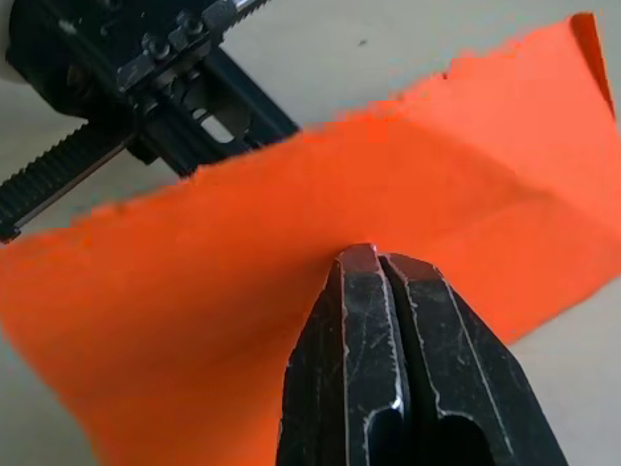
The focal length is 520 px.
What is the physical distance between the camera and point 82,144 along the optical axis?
15.9 centimetres

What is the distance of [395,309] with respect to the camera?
0.243ft

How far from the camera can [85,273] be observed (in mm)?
98

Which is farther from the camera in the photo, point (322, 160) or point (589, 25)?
point (589, 25)

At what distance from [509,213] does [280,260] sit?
0.059m

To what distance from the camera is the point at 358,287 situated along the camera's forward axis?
0.248 feet

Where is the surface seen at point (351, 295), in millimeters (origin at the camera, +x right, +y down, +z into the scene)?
(6, 9, 74)

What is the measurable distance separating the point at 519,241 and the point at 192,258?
0.261ft

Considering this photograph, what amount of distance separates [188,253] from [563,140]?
99 mm

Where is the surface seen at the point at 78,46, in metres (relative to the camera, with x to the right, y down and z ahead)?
(-0.057, -0.046, 0.128)

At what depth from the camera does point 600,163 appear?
5.56 inches

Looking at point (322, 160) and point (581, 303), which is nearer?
point (322, 160)

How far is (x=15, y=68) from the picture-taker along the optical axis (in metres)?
0.154

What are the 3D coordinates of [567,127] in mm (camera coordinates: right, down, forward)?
(69, -28, 133)

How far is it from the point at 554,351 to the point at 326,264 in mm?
71

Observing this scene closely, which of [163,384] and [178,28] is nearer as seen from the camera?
[163,384]

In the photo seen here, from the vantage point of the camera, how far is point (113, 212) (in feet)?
0.342

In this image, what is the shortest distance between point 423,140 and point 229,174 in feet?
0.136

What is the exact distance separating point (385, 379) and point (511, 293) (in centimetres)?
7.9

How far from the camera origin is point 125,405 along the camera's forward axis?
0.325 feet

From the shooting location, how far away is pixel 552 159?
0.424 ft
